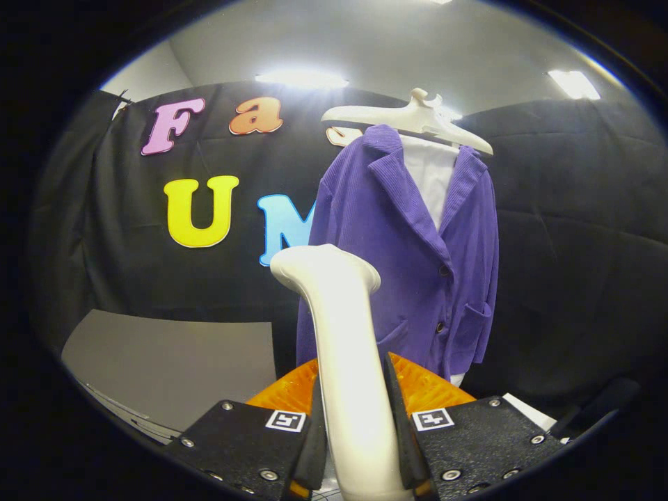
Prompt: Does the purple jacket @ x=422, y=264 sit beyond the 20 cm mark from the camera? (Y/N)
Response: Y

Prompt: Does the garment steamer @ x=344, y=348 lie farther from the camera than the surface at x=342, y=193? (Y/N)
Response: N

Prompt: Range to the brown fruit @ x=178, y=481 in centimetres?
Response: I don't see any brown fruit in this image.

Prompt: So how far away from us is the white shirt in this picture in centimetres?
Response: Along the camera's viewing axis, the white shirt is 36 cm out.

